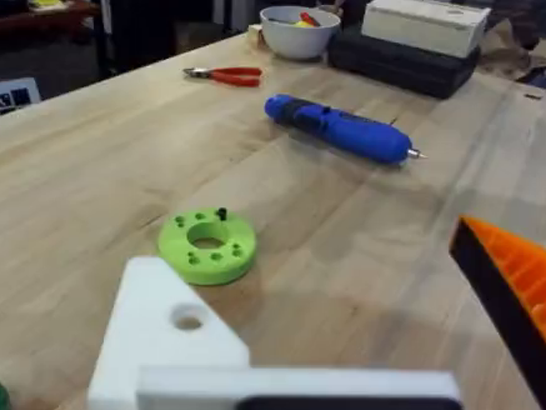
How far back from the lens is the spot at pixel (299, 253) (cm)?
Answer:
43.0 cm
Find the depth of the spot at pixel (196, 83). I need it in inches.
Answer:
29.6 in
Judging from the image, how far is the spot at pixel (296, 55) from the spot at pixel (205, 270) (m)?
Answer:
0.598 m
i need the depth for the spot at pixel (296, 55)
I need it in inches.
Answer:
33.8 in
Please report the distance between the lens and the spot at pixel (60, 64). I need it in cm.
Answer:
318.3 cm
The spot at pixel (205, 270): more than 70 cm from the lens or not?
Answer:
no
